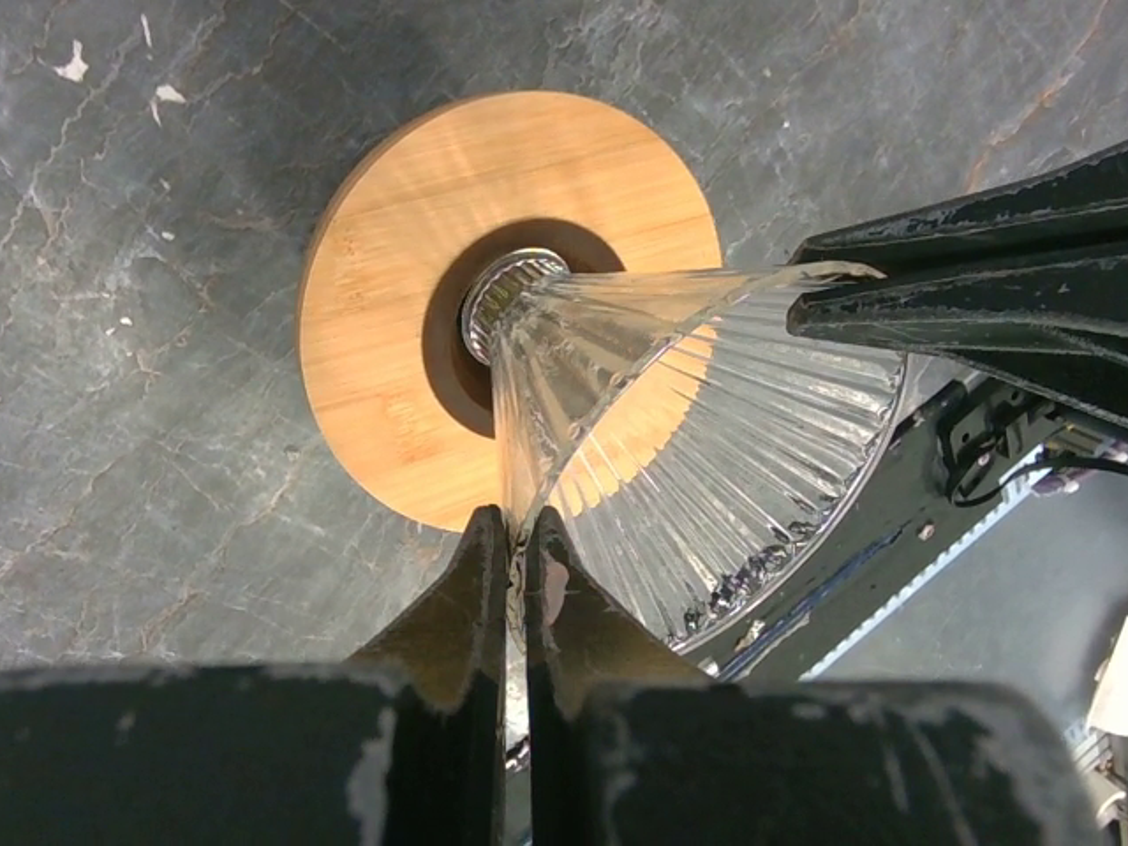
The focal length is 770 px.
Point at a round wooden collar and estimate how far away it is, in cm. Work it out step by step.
Pixel: (529, 168)
Opposite edges: (327, 441), (630, 116)
Span in pixels = sqrt((630 - 327)^2 + (441 - 116)^2) = 444 px
True span ≈ 11.0 cm
Distance from the camera = focal length * true span / span in pixels = 770 * 11.0 / 444 = 19.1 cm
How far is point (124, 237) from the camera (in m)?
0.238
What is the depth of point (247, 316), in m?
0.263
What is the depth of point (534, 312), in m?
0.172
